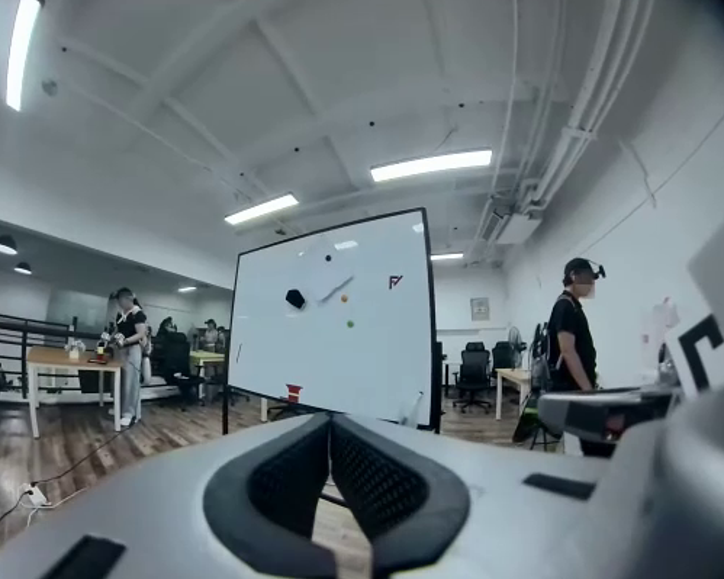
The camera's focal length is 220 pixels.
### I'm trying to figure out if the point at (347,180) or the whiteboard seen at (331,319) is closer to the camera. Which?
The whiteboard seen at (331,319), by the look of it.

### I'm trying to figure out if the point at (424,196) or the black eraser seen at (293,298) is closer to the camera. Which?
The black eraser seen at (293,298), by the look of it.

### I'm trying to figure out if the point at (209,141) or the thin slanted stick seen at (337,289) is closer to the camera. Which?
The thin slanted stick seen at (337,289), by the look of it.

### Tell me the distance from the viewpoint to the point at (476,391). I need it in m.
Around 3.567m.

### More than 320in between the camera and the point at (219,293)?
No

